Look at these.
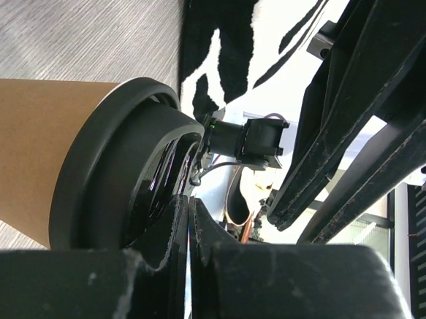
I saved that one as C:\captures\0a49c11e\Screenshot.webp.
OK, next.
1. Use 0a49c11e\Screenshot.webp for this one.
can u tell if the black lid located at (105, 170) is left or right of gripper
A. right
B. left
B.
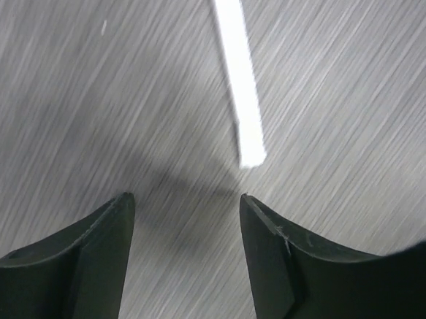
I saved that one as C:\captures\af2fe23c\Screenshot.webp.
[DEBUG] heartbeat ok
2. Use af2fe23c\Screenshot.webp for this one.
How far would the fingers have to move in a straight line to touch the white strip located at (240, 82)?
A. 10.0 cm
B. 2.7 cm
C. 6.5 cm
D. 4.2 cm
C.
